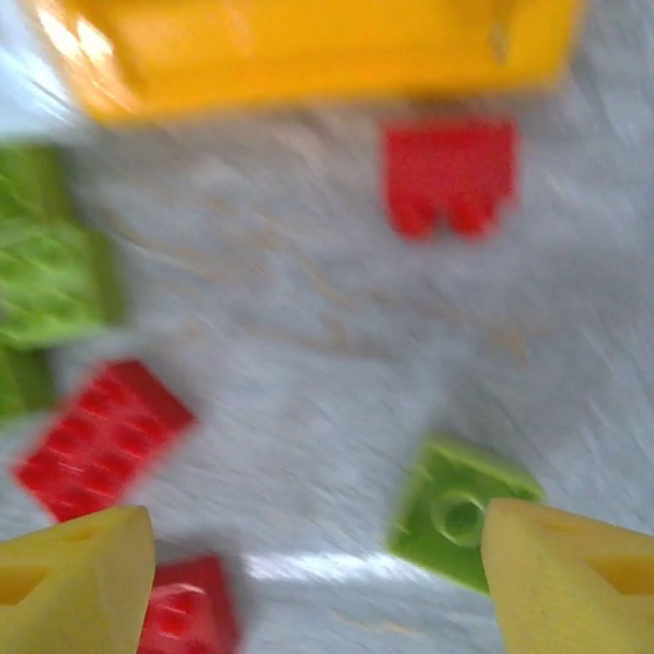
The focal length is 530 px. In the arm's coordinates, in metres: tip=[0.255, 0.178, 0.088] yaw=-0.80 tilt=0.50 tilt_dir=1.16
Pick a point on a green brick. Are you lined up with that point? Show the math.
Green brick: pixel (461, 511)
Spot straight below the gripper: (363, 447)
Error right in the picture ~ 0.027 m
Error up in the picture ~ -0.012 m
Picture right, in the arm's axes = (cos(yaw), sin(yaw)) = (cos(-0.80), sin(-0.80)) = (0.697, -0.717)
Picture up, in the arm's axes = (-sin(yaw), cos(yaw)) = (0.717, 0.697)
Move = error right * picture right + error up * picture up = 0.027 * (0.697, -0.717) + (-0.012) * (0.717, 0.697) = (0.010, -0.028) m
Goal = tip + move = (0.255, 0.178) + (0.010, -0.028) = (0.265, 0.150) m
Length of the move = sqrt(0.010**2 + (-0.028)**2) = 0.030 m
Lined up (within 0.02 m)? 0.030 >= 0.02, so no
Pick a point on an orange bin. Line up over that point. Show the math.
Orange bin: pixel (311, 48)
Spot straight below the gripper: (363, 447)
Error right in the picture ~ -0.006 m
Error up in the picture ~ 0.101 m
Picture right, in the arm's axes = (cos(yaw), sin(yaw)) = (cos(-0.80), sin(-0.80)) = (0.697, -0.717)
Picture up, in the arm's axes = (-sin(yaw), cos(yaw)) = (0.717, 0.697)
Move = error right * picture right + error up * picture up = -0.006 * (0.697, -0.717) + 0.101 * (0.717, 0.697) = (0.068, 0.075) m
Goal = tip + move = (0.255, 0.178) + (0.068, 0.075) = (0.323, 0.253) m
Length of the move = sqrt(0.068**2 + 0.075**2) = 0.101 m
Lined up before moving (within 0.02 m)? 0.101 >= 0.02, so no
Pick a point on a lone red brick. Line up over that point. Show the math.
Lone red brick: pixel (447, 175)
Spot straight below the gripper: (363, 447)
Error right in the picture ~ 0.024 m
Error up in the picture ~ 0.071 m
Picture right, in the arm's axes = (cos(yaw), sin(yaw)) = (cos(-0.80), sin(-0.80)) = (0.697, -0.717)
Picture up, in the arm's axes = (-sin(yaw), cos(yaw)) = (0.717, 0.697)
Move = error right * picture right + error up * picture up = 0.024 * (0.697, -0.717) + 0.071 * (0.717, 0.697) = (0.068, 0.032) m
Goal = tip + move = (0.255, 0.178) + (0.068, 0.032) = (0.323, 0.210) m
Length of the move = sqrt(0.068**2 + 0.032**2) = 0.075 m
Lined up before moving (within 0.02 m)? 0.075 >= 0.02, so no
